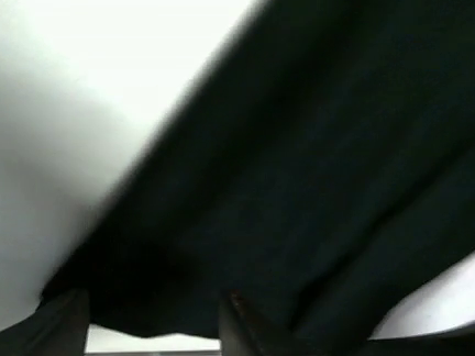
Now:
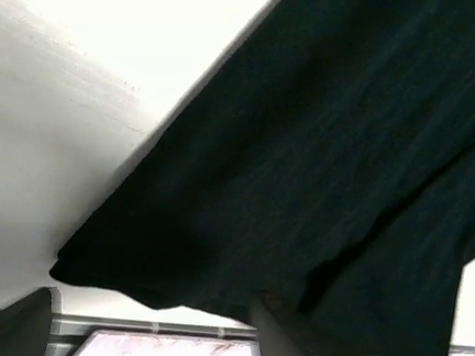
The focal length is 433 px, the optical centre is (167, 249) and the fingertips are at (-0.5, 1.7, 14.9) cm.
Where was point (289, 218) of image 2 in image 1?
[278, 237]
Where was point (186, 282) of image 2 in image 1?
[179, 308]
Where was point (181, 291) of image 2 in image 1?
[176, 317]
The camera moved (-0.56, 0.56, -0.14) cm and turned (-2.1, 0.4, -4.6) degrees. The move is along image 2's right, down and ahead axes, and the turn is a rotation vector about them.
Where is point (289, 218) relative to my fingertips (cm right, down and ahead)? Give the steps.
Match in image 1: (278, 237)
Lens distortion: small
With the camera's turn undone = (278, 237) rotated by (2.1, -0.4, 4.6) degrees = (276, 230)
Parallax in x = 276 - 289 = -13 px
Pixels from centre = 276 - 167 = 109 px
Depth = (focal length × move right - pixels from centre × move ahead) / parallax = (433 × (-0.56) - 109 × (-0.14)) / (-13) = (-242.48 - (-15.26)) / (-13) = -227.22 / (-13) = 17.5 cm
Right of the camera = (x - centre x) × depth / focal length = (289 - 167) × 17.5 / 433 = 4.9 cm
Down from the camera = (y - centre y) × depth / focal length = (218 - 249) × 17.5 / 433 = -1.3 cm
Offset = (right, down, depth) - fingertips = (4.9, -1.3, 17.5) - (-0.5, 1.7, 14.9) = (5.4, -3.0, 2.6) cm
Is that point where the fingertips would close? no
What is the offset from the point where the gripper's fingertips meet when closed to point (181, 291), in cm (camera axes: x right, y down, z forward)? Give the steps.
Match in image 1: (176, 317)
Lens distortion: small
With the camera's turn undone = (176, 317) rotated by (2.1, -0.4, 4.6) degrees = (168, 301)
Parallax in x = 168 - 181 = -13 px
Pixels from centre = 168 - 167 = 1 px
Depth = (focal length × move right - pixels from centre × move ahead) / parallax = (433 × (-0.56) - 1 × (-0.14)) / (-13) = (-242.48 - (-0.14)) / (-13) = -242.34 / (-13) = 18.6 cm
Right of the camera = (x - centre x) × depth / focal length = (181 - 167) × 18.6 / 433 = 0.6 cm
Down from the camera = (y - centre y) × depth / focal length = (291 - 249) × 18.6 / 433 = 1.8 cm
Offset = (right, down, depth) - fingertips = (0.6, 1.8, 18.6) - (-0.5, 1.7, 14.9) = (1.1, 0.1, 3.7) cm
Is that point where the fingertips would close? no
